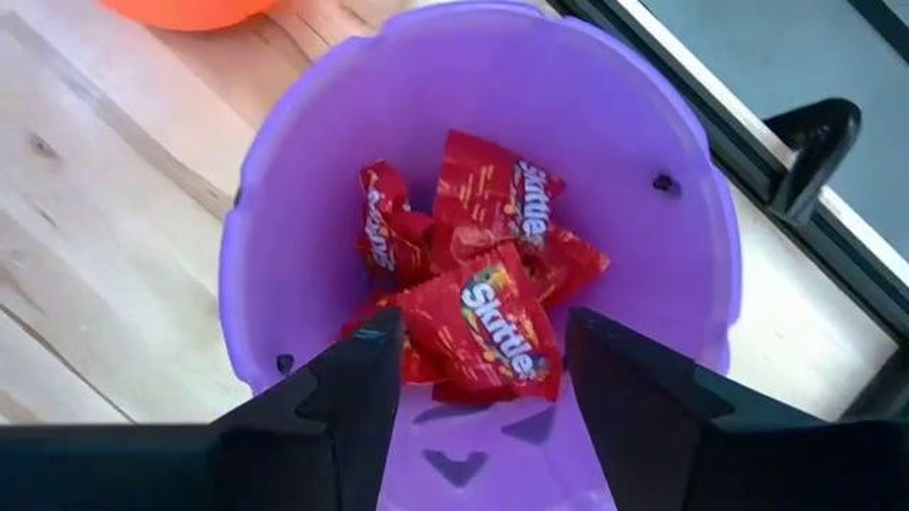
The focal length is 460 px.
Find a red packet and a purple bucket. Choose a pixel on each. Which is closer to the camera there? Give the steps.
Red packet: at (475, 317), depth: about 22.0 cm
Purple bucket: at (487, 70), depth: about 18.2 cm
Depths: 18.2 < 22.0
Answer: purple bucket
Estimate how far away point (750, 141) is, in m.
0.28
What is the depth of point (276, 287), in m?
0.17
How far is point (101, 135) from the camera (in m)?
0.27
